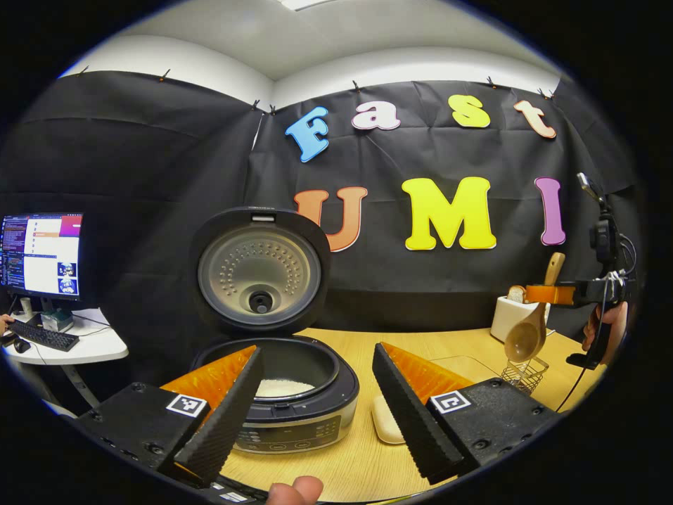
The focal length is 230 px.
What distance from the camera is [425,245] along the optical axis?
28.27 inches

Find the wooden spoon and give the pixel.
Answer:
[524,337]

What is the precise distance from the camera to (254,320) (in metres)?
0.344

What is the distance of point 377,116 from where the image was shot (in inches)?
31.51

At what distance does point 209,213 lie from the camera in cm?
85.1

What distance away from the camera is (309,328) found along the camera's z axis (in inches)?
32.08

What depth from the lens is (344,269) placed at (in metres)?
0.822

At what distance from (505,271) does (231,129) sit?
1384 mm

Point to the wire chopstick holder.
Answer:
(524,373)

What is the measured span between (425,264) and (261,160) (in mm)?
914

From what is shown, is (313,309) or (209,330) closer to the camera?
(313,309)

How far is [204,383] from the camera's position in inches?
3.11

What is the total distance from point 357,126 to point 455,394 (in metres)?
1.038

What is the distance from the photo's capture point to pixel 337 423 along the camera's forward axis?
0.177 m

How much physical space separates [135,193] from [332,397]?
3.083 ft

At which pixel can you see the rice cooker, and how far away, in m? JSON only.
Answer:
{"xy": [295, 403], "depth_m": 0.177}

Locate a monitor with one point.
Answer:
(41, 256)

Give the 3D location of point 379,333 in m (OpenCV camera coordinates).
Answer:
(0.160, 0.331, 0.756)

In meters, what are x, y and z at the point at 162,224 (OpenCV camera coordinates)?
(-0.678, -0.127, 0.678)

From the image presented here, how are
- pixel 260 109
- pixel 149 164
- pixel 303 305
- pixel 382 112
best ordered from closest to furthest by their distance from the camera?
1. pixel 303 305
2. pixel 149 164
3. pixel 382 112
4. pixel 260 109

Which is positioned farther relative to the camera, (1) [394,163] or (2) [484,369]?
(1) [394,163]
